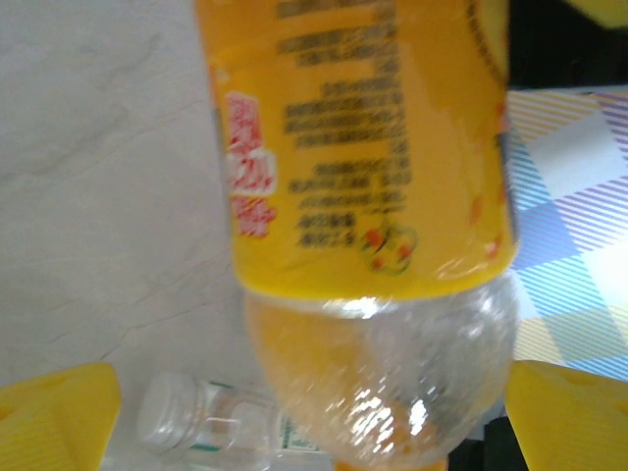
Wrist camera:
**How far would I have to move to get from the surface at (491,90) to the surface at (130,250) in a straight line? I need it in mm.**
265

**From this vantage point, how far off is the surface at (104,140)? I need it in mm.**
285

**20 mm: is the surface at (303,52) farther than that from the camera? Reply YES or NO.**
YES.

